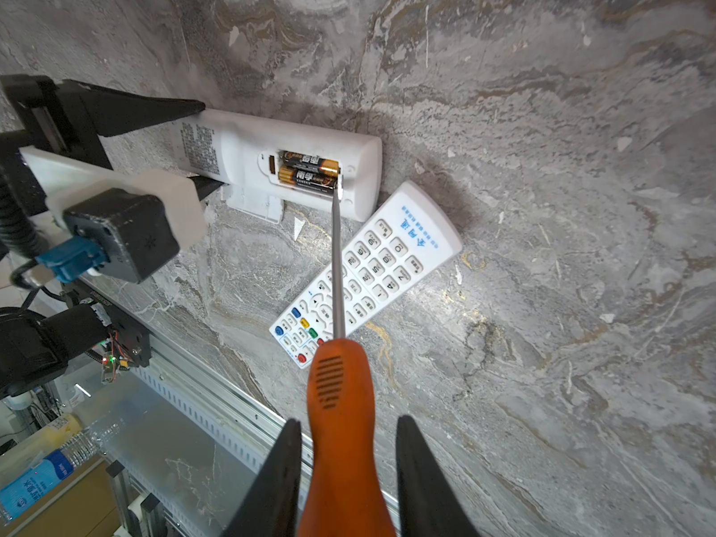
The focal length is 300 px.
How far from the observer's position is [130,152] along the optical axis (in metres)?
0.291

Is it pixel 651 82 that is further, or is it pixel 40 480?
pixel 40 480

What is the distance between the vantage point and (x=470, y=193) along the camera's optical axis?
179 mm

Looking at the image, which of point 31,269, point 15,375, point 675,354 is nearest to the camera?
point 31,269

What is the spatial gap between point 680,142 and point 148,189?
23.7cm

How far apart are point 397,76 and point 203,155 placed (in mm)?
155

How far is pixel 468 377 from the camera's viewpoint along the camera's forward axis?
22.3cm

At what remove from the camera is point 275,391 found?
0.329 meters

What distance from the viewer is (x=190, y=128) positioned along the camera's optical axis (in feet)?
0.729

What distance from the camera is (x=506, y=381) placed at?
212 mm

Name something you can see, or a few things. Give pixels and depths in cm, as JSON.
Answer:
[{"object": "screwdriver", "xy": [338, 372], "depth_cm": 9.1}, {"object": "batteries", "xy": [307, 165], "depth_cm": 19.2}]

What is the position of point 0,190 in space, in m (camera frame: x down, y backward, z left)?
(-0.025, -0.097, 0.123)

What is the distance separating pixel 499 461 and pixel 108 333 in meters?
0.504

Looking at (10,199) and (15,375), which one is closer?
(10,199)

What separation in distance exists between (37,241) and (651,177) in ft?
0.887

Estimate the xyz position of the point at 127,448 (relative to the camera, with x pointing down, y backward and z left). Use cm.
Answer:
(35.7, -61.9, 49.0)

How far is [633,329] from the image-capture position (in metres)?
0.170

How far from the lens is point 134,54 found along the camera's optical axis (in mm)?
246
